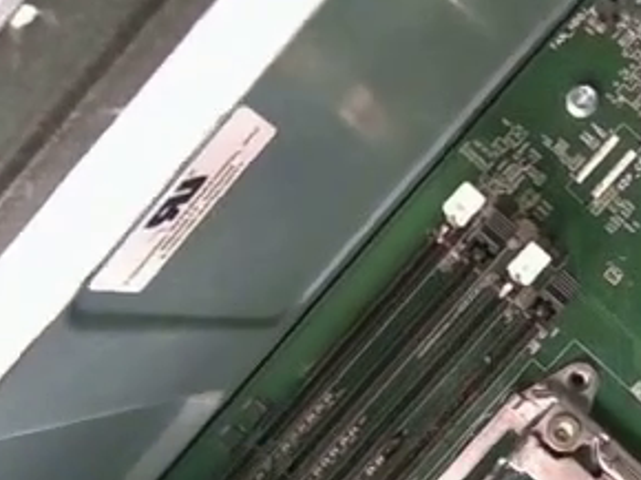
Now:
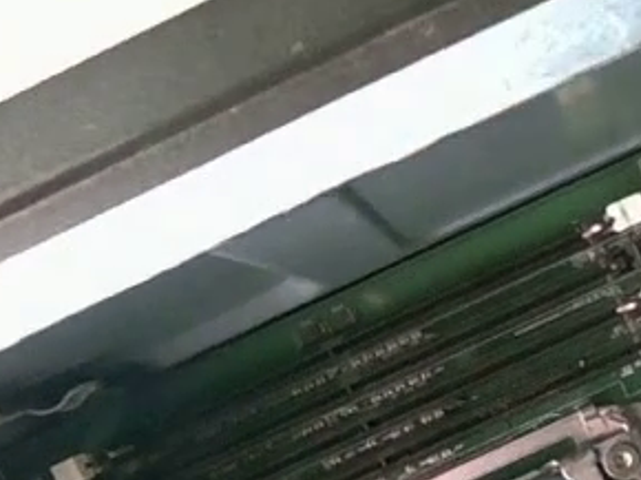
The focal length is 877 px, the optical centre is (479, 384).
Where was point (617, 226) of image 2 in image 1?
[460, 221]
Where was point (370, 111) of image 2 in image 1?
[8, 286]
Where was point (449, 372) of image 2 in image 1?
[373, 418]
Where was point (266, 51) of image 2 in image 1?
out of view
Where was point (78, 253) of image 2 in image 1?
out of view
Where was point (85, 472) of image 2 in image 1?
out of view
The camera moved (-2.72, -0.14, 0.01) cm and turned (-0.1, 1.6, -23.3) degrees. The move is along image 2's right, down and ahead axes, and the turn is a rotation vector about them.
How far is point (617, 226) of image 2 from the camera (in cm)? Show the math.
Match in image 1: (460, 221)
Lens distortion: small
With the camera's turn undone = (460, 221) rotated by (0.1, -1.6, 23.3) degrees = (503, 220)
Shift in x = 503 - 617 = -114 px
Pixels from centre = 503 - 479 = 24 px
Depth = (focal length · move right - pixels from centre · move ahead) / shift = (877 · (-2.72) - 24 · 0.01) / (-114) = (-2385.44 - 0.24) / (-114) = -2385.68 / (-114) = 20.9 cm
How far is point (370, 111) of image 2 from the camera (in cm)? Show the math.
Match in image 1: (8, 286)
Lens distortion: small
With the camera's turn undone = (8, 286) rotated by (0.1, -1.6, 23.3) degrees = (56, 97)
Shift in x = 56 - 370 = -314 px
Pixels from centre = 56 - 479 = -423 px
Depth = (focal length · move right - pixels from centre · move ahead) / shift = (877 · (-2.72) - (-423) · 0.01) / (-314) = (-2385.44 - (-4.23)) / (-314) = -2381.21 / (-314) = 7.6 cm
